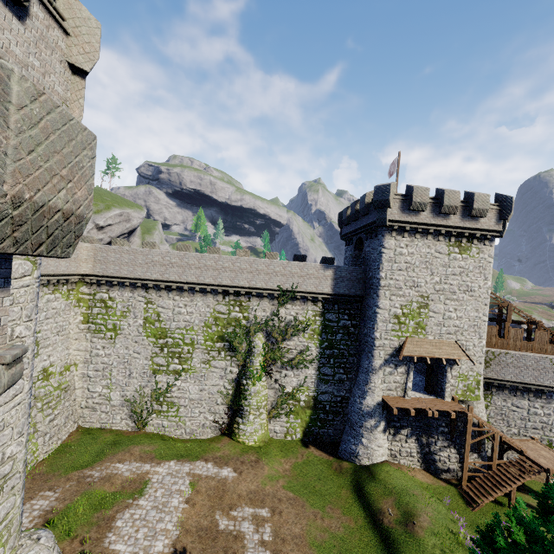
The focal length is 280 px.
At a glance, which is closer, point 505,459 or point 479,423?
point 479,423

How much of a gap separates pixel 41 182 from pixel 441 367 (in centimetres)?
2781

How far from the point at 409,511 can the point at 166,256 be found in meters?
25.4

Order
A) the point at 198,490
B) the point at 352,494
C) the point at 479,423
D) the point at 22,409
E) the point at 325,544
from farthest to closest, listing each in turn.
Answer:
the point at 479,423
the point at 352,494
the point at 198,490
the point at 325,544
the point at 22,409

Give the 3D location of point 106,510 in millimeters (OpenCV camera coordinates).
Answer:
(-10017, 13738, 16312)

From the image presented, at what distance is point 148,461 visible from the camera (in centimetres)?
2045

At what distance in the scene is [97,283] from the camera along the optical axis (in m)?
24.1

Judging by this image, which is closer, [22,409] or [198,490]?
[22,409]

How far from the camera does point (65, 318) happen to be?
2245cm

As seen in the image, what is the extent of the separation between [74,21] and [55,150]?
375 inches

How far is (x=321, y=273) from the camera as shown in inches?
979

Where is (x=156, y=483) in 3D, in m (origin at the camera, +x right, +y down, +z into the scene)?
(-8.13, 13.90, 18.66)

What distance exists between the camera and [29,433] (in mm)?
18859

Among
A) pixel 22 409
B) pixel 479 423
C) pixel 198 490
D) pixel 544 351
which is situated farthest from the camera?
pixel 544 351

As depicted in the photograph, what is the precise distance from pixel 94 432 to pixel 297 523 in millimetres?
17779

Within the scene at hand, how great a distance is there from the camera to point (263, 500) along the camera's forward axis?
61.2 feet

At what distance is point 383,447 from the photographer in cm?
2256

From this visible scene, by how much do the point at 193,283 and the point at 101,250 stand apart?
8.15 meters

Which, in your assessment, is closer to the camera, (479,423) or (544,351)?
(479,423)

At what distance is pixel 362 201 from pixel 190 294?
17580mm

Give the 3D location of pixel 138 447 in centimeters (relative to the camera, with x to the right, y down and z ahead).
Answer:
(-1091, 1336, 2175)

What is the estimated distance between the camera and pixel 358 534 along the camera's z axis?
56.3 feet

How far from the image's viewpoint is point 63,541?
46.5ft
